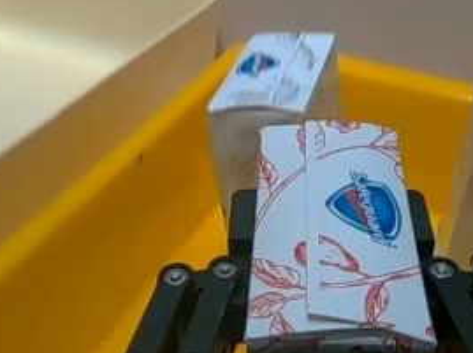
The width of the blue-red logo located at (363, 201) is 15 mm.
